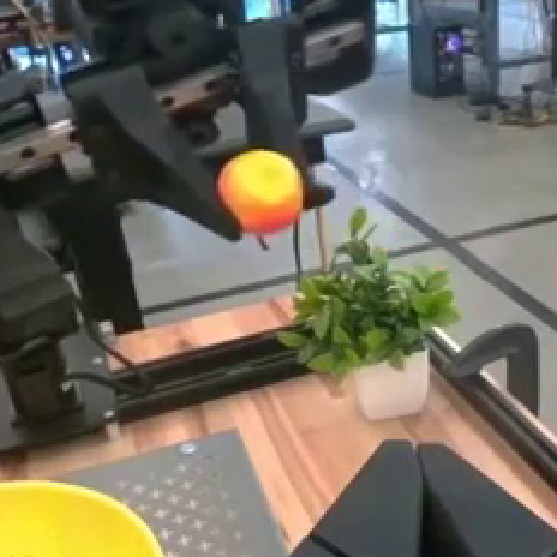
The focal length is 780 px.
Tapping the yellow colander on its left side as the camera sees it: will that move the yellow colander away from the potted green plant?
no
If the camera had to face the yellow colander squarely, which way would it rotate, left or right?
left
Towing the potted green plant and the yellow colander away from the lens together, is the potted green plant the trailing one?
no
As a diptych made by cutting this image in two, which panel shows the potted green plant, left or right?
right
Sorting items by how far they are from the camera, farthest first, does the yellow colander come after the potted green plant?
yes
